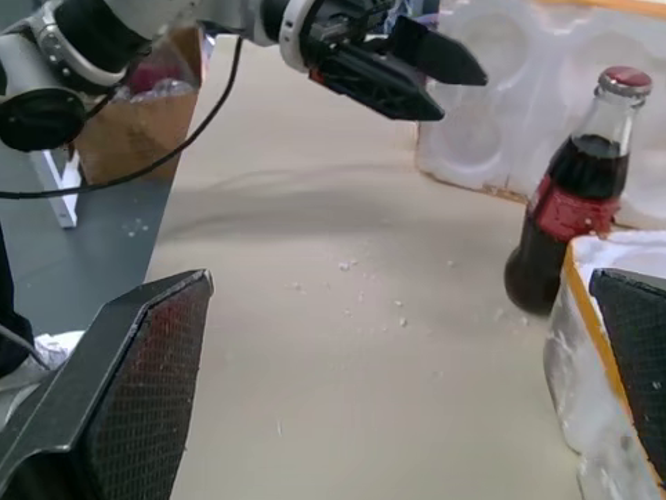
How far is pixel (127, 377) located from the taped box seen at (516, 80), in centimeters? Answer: 43.6
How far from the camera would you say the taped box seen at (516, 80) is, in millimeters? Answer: 437
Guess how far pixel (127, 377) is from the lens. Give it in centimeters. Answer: 6.5
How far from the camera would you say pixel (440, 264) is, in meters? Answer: 0.451
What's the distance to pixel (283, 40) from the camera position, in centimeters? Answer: 34.7
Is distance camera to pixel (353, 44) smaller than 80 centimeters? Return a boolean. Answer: true
